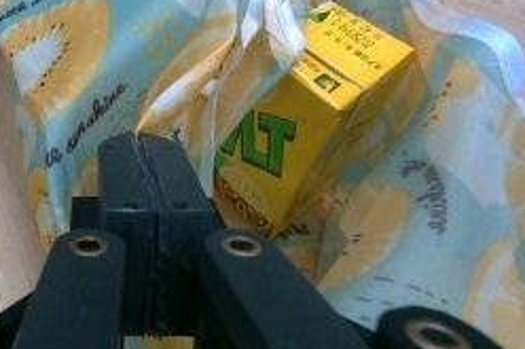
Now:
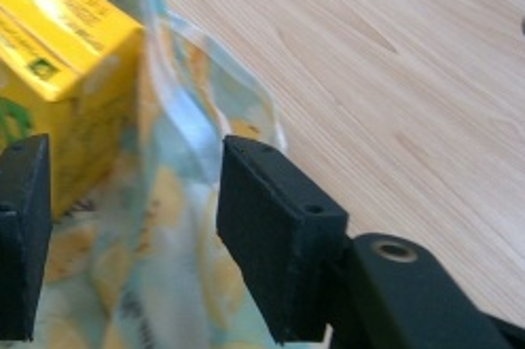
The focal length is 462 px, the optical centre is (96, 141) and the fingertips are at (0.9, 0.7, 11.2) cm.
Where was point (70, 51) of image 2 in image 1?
[351, 68]
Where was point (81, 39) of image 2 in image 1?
[359, 58]
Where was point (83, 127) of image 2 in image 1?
[332, 145]
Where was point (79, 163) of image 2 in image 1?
[315, 181]
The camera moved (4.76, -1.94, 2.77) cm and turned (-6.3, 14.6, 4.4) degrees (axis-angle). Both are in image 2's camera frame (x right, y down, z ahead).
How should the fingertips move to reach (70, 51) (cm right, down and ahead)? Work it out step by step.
Same point in image 1: (351, 68)
Lens distortion: small
Corrected for the turn = (351, 68) rotated by (6.3, -14.6, -4.4) degrees = (210, 11)
Disparity in x = 210 - 70 = 140 px
Pixels from centre = 210 - 96 = 114 px
Depth = (focal length * move right - pixels from centre * move ahead) / disparity = (462 * 4.76 - 114 * 2.77) / 140 = (2199.12 - 315.78) / 140 = 1883.34 / 140 = 13.5 cm
Right of the camera = (x - centre x) * depth / focal length = (70 - 96) * 13.5 / 462 = -0.8 cm
Down from the camera = (y - centre y) * depth / focal length = (51 - 141) * 13.5 / 462 = -2.6 cm
Offset = (right, down, depth) - fingertips = (-0.8, -2.6, 13.5) - (0.9, 0.7, 11.2) = (-1.7, -3.3, 2.3) cm
Between the fingers? no
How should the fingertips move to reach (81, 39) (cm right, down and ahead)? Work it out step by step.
Same point in image 1: (359, 58)
Lens distortion: small
Corrected for the turn = (359, 58) rotated by (6.3, -14.6, -4.4) degrees = (217, 1)
Disparity in x = 217 - 81 = 136 px
Pixels from centre = 217 - 96 = 121 px
Depth = (focal length * move right - pixels from centre * move ahead) / disparity = (462 * 4.76 - 121 * 2.77) / 136 = (2199.12 - 335.17) / 136 = 1863.95 / 136 = 13.7 cm
Right of the camera = (x - centre x) * depth / focal length = (81 - 96) * 13.7 / 462 = -0.4 cm
Down from the camera = (y - centre y) * depth / focal length = (39 - 141) * 13.7 / 462 = -3.0 cm
Offset = (right, down, depth) - fingertips = (-0.4, -3.0, 13.7) - (0.9, 0.7, 11.2) = (-1.3, -3.7, 2.5) cm
Between the fingers? no
